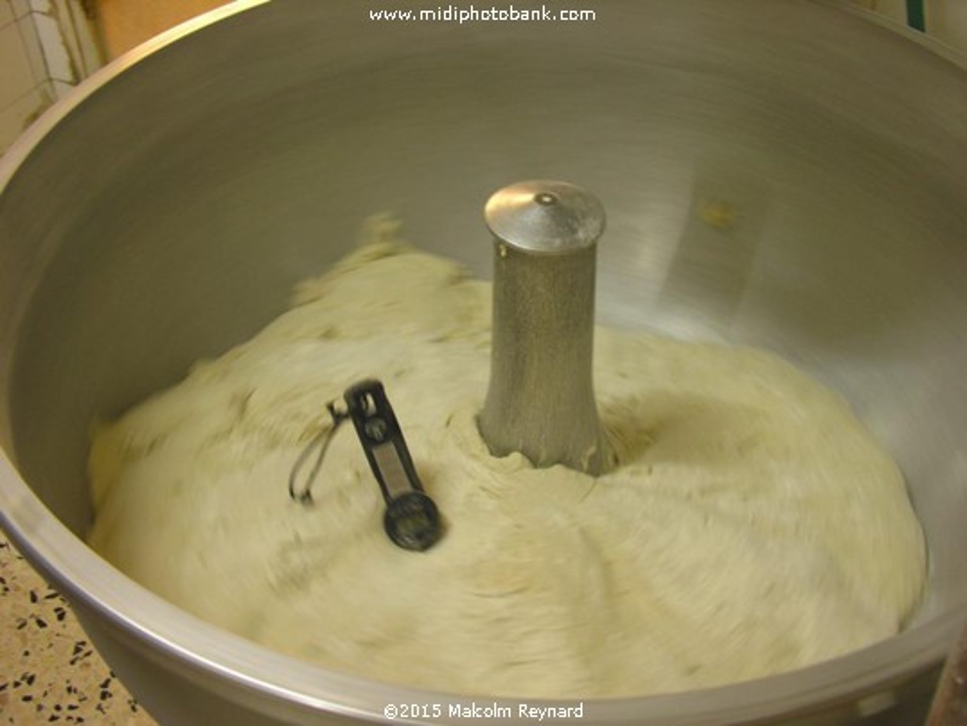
The pale yellow dough at [522, 543] — real length? Give it in m.

0.593 metres

How far away does the central metal column sit from the point where this was shot? Give it in m.

1.113 metres

